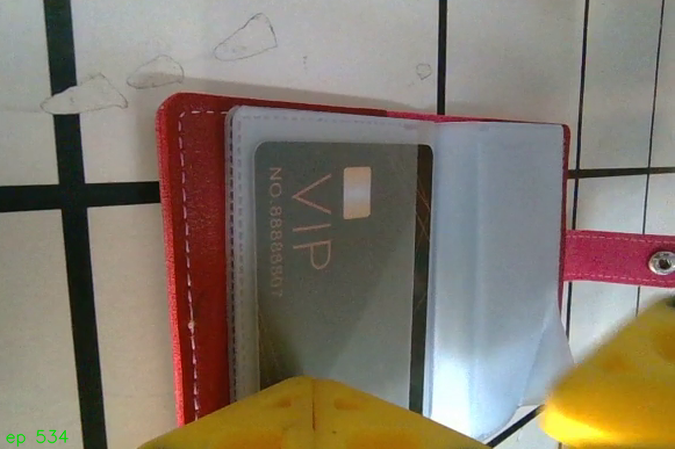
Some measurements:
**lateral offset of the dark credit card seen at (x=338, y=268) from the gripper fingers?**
right: 0.6 cm

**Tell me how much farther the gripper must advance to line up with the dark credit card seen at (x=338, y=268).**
1.5 cm

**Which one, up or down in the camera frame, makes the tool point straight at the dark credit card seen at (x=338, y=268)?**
up

